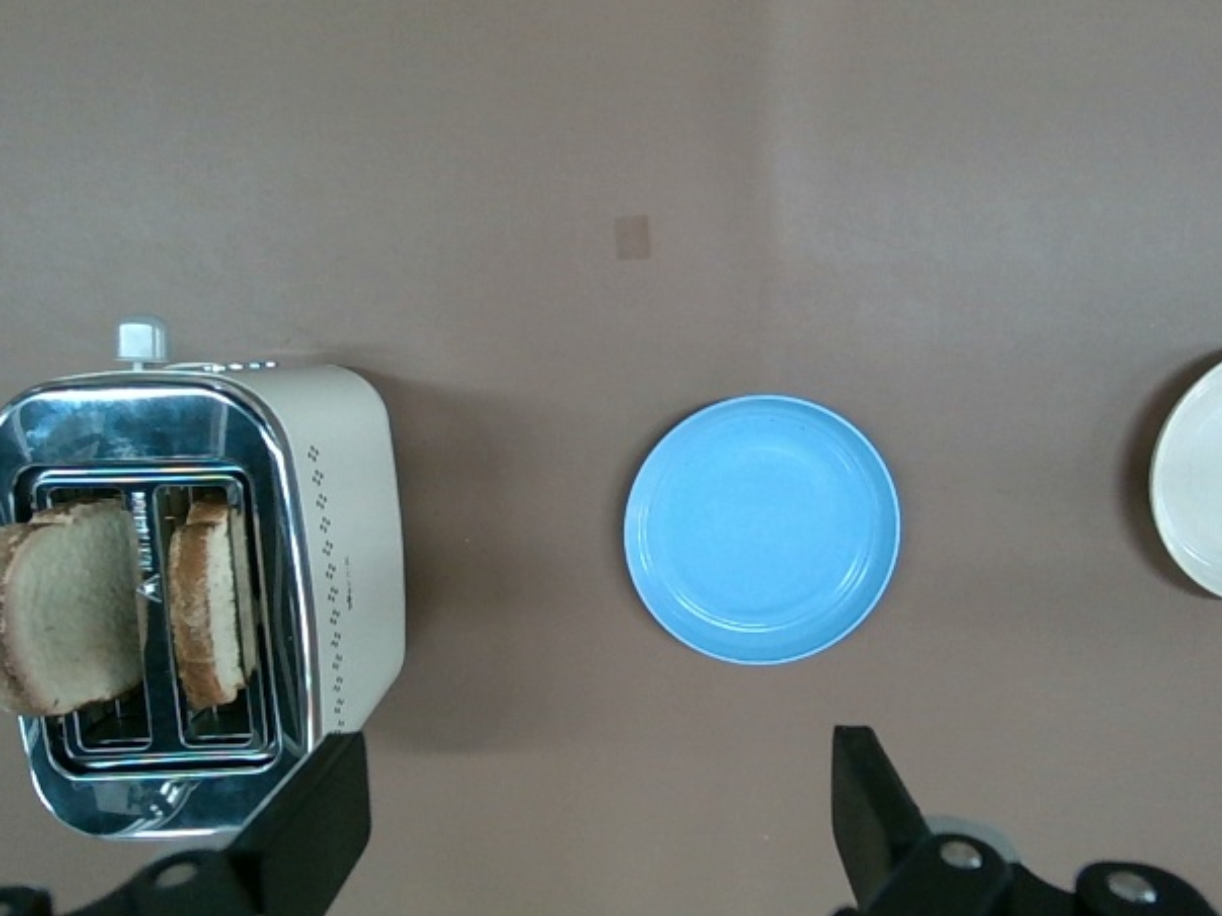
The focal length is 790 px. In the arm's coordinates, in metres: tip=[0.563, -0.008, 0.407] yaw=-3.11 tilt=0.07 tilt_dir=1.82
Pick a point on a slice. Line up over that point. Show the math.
Slice: pixel (69, 564)
Going straight down, the gripper lands at: (632, 445)
Offset right in the picture ≈ -0.271 m
Offset up in the picture ≈ -0.023 m
Picture right, in the arm's axes = (cos(yaw), sin(yaw)) = (cos(-3.11), sin(-3.11)) = (-1.000, -0.032)
Picture up, in the arm's axes = (-sin(yaw), cos(yaw)) = (0.032, -1.000)
Move = offset right × picture right + offset up × picture up = -0.271 × (-1.000, -0.032) + (-0.023) × (0.032, -1.000) = (0.270, 0.032) m
New position = tip + move = (0.563, -0.008) + (0.270, 0.032) = (0.833, 0.024) m
Distance to move = √(0.270² + 0.032²) = 0.272 m
Lined up before moving (within 0.02 m)? 0.272 ≥ 0.02, so no
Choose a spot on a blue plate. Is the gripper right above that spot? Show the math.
Blue plate: pixel (762, 509)
Going straight down, the gripper lands at: (632, 445)
Offset right in the picture ≈ 0.093 m
Offset up in the picture ≈ -0.049 m
Picture right, in the arm's axes = (cos(yaw), sin(yaw)) = (cos(-3.11), sin(-3.11)) = (-1.000, -0.032)
Picture up, in the arm's axes = (-sin(yaw), cos(yaw)) = (0.032, -1.000)
Move = offset right × picture right + offset up × picture up = 0.093 × (-1.000, -0.032) + (-0.049) × (0.032, -1.000) = (-0.095, 0.046) m
New position = tip + move = (0.563, -0.008) + (-0.095, 0.046) = (0.468, 0.038) m
Distance to move = √((-0.095)² + 0.046²) = 0.106 m
Lined up (within 0.02 m)? 0.106 ≥ 0.02, so no
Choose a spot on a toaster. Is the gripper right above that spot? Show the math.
Toaster: pixel (280, 442)
Going straight down, the gripper lands at: (632, 445)
Offset right in the picture ≈ -0.173 m
Offset up in the picture ≈ 0.031 m
Picture right, in the arm's axes = (cos(yaw), sin(yaw)) = (cos(-3.11), sin(-3.11)) = (-1.000, -0.032)
Picture up, in the arm's axes = (-sin(yaw), cos(yaw)) = (0.032, -1.000)
Move = offset right × picture right + offset up × picture up = -0.173 × (-1.000, -0.032) + 0.031 × (0.032, -1.000) = (0.174, -0.025) m
New position = tip + move = (0.563, -0.008) + (0.174, -0.025) = (0.737, -0.033) m
Distance to move = √(0.174² + (-0.025)²) = 0.176 m
Lined up (within 0.02 m)? 0.176 ≥ 0.02, so no
